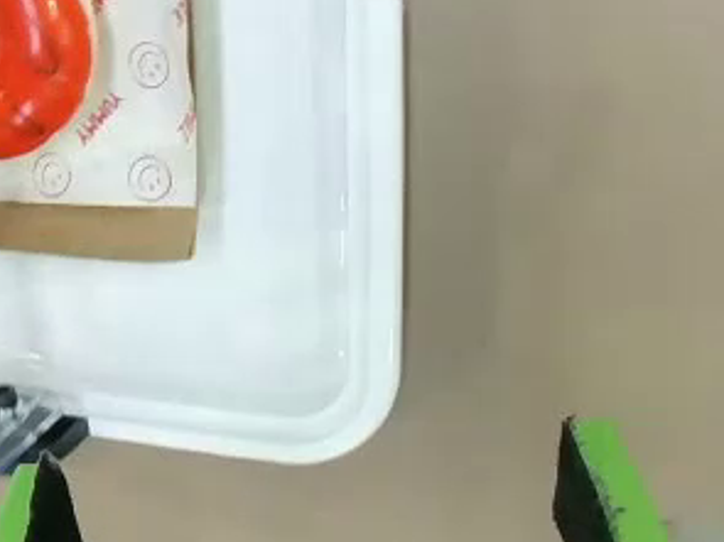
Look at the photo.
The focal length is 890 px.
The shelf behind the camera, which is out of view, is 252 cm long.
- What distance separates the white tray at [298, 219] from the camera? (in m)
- Depth: 0.329 m.
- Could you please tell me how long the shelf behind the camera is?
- The shelf behind the camera is 252 cm long.
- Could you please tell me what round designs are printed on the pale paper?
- Smiley faces
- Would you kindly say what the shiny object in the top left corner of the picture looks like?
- It is a glossy, rounded, red-orange object that looks like a tomato or pepper.
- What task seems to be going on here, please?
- A gripper with green-and-black fingers seems to be working near a tray, perhaps to pick up or place something, though the exact task isn't clear.
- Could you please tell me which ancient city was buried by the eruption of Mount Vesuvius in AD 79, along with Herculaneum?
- Pompeii
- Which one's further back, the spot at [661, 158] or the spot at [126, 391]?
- The spot at [126, 391] is further.
